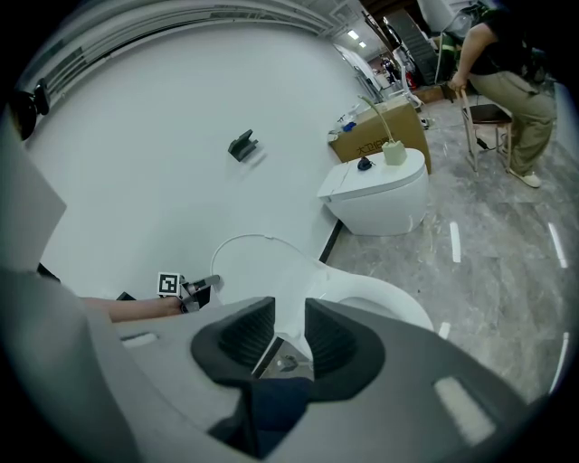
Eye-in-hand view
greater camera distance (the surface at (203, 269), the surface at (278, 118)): surface at (278, 118)
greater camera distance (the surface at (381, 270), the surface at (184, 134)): surface at (381, 270)
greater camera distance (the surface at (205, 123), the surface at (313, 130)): surface at (313, 130)
